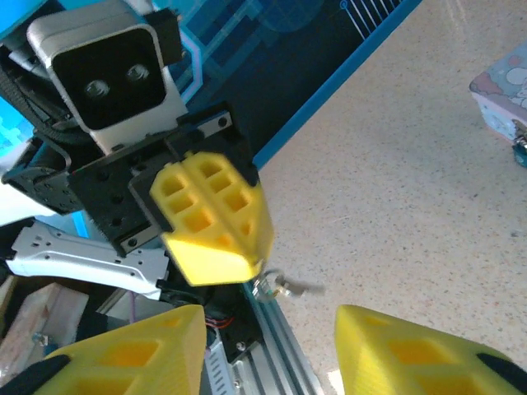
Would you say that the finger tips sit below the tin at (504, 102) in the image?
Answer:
yes
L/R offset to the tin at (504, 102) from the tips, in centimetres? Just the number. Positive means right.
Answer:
25.2
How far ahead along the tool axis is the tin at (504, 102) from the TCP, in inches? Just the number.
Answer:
11.0
